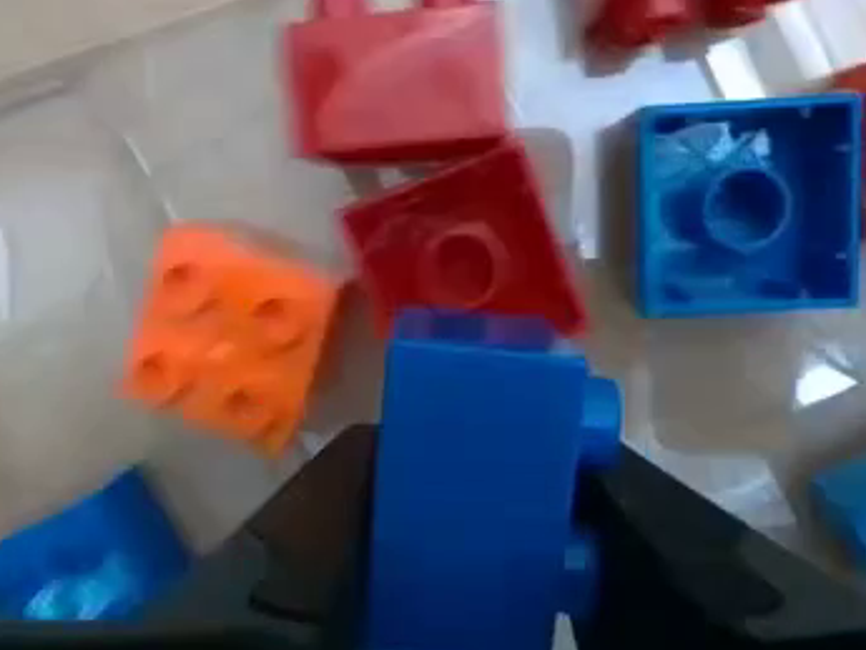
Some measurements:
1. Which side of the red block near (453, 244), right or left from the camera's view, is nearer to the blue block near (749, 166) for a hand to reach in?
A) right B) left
A) right
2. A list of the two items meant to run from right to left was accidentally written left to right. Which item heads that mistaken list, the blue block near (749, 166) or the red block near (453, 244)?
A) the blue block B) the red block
B) the red block
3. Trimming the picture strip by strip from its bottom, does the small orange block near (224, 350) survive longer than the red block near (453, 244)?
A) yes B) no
B) no
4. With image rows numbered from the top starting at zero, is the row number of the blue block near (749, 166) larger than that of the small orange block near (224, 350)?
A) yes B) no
B) no
